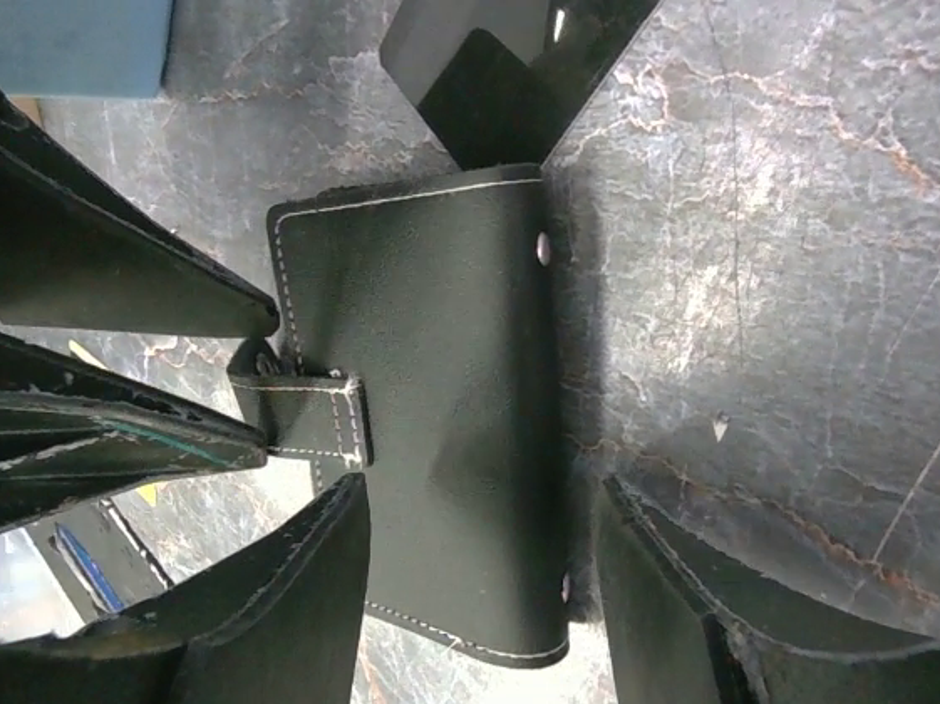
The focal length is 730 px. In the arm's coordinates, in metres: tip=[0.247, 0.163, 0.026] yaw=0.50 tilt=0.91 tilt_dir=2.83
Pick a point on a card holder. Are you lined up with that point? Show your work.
Card holder: at (436, 386)
Going straight down, the gripper lands at: (492, 481)
Gap right in the picture ≈ -0.015 m
Gap up in the picture ≈ 0.018 m
Picture right, in the arm's axes = (cos(yaw), sin(yaw)) = (cos(0.50), sin(0.50)) = (0.878, 0.479)
Picture up, in the arm's axes = (-sin(yaw), cos(yaw)) = (-0.479, 0.878)
Move = gap right × picture right + gap up × picture up = -0.015 × (0.878, 0.479) + 0.018 × (-0.479, 0.878) = (-0.022, 0.009) m
Goal = tip + move = (0.247, 0.163) + (-0.022, 0.009) = (0.225, 0.172) m
Distance to move = √((-0.022)² + 0.009²) = 0.024 m
Lined up (within 0.02 m)? 0.024 ≥ 0.02, so no
